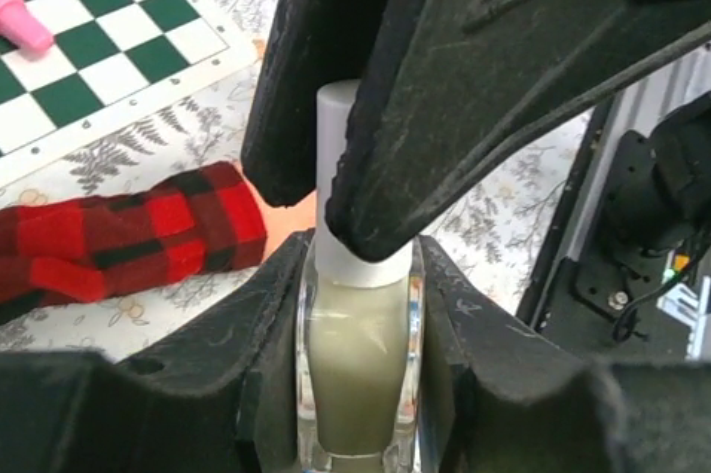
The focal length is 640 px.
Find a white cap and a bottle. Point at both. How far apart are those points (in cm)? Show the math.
White cap: pixel (348, 271), depth ≈ 10.3 cm
Bottle: pixel (357, 323), depth ≈ 10.1 cm
Gap across the image ≈ 0.8 cm
Depth gap = 10.3 - 10.1 = 0.2 cm
Straight-line distance = sqrt(gap across the image^2 + depth gap^2) = sqrt(0.8^2 + 0.2^2) = 0.8 cm
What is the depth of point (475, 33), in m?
0.088
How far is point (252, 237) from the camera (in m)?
0.396
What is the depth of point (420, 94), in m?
0.086
